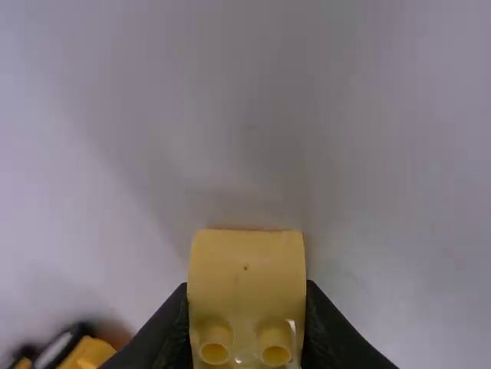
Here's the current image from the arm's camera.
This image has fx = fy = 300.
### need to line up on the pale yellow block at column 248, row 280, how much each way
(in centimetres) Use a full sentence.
Depth aside, aligning with the pale yellow block at column 248, row 280 needs a move of 0.0 centimeters to the left and 1.6 centimeters up.

